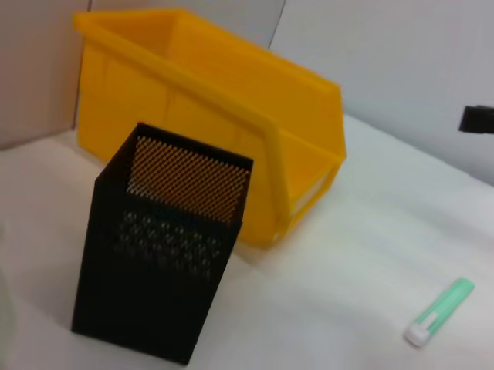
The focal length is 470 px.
Q: Suppose the arm on whichever side of the frame is closer handles the pen holder at column 170, row 193. Is that the left-side arm?
A: Yes.
Q: Panning which way, right or left, would be sensible if you want the pen holder at column 170, row 193 centred in the shot?
A: Left.
